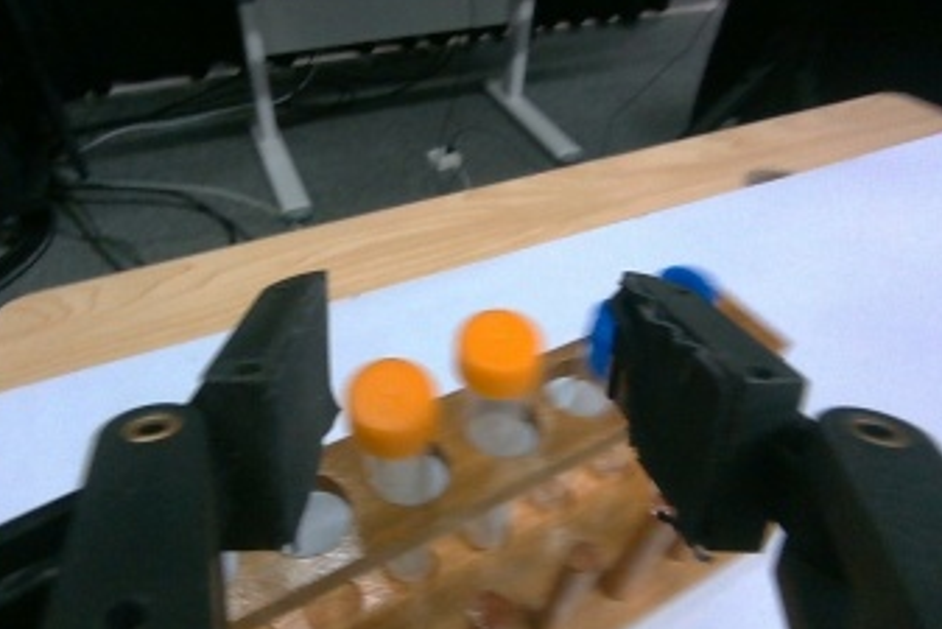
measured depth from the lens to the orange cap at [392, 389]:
13 centimetres
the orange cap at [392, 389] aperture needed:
2 centimetres
